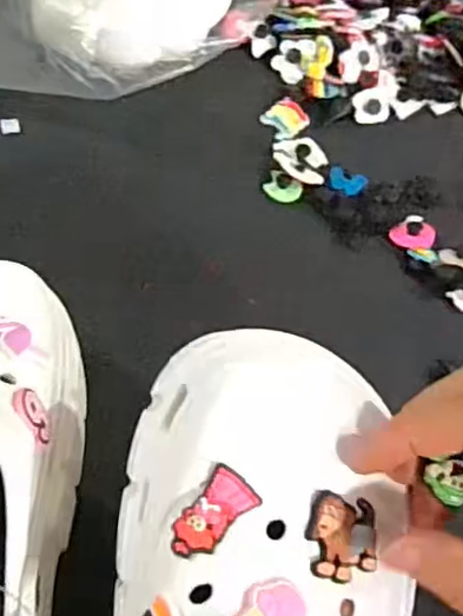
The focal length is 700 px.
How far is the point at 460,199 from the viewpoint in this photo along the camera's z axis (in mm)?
516

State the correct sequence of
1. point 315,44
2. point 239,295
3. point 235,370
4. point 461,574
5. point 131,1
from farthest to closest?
point 315,44 > point 131,1 > point 239,295 > point 235,370 > point 461,574

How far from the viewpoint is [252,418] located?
0.238 meters

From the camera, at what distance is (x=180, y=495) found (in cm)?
23.1

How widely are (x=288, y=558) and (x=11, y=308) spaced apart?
0.554ft

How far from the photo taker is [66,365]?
1.074ft

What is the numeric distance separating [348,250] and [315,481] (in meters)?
0.259

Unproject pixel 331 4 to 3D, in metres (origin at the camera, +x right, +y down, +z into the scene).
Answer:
(0.079, -0.246, 0.599)

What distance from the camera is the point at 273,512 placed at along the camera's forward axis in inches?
9.15

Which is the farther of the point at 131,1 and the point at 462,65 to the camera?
the point at 462,65

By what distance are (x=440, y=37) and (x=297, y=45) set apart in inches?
4.50

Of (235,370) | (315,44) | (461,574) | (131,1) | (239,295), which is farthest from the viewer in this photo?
(315,44)

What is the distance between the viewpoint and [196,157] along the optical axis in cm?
49.9

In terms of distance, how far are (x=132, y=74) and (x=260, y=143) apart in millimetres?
103

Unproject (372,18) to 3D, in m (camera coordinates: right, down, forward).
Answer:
(0.111, -0.230, 0.589)

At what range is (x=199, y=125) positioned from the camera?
20.29 inches

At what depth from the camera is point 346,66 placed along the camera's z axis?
554mm

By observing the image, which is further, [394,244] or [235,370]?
[394,244]

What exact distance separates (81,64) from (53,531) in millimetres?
316

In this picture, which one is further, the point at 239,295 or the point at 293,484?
the point at 239,295

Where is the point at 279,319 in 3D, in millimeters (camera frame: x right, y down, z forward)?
(29, 8, 440)

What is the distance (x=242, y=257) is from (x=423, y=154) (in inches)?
6.85

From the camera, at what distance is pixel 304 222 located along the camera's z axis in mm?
481
